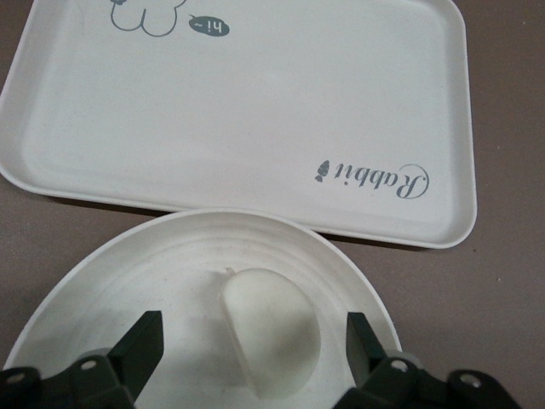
From the lens, the spot at pixel (474,54) is about two hundred eighty-two millimetres away.
From the lens, the spot at pixel (44,97) is about one hundred ninety-seven millimetres away.
From the lens, the spot at pixel (324,173) is about two hundred twenty-four millimetres away.
From the lens, the spot at pixel (77,183) is about one hundred eighty-nine millimetres away.
From the lens, the spot at pixel (447,57) is about two hundred seventy-two millimetres away.
From the lens, the spot at pixel (387,198) is about two hundred thirty millimetres away.
The distance of the spot at pixel (44,97) from the spot at pixel (410,339) is about two hundred seventy-two millimetres.
Looking through the camera, the spot at pixel (410,339) is about two hundred ten millimetres away.
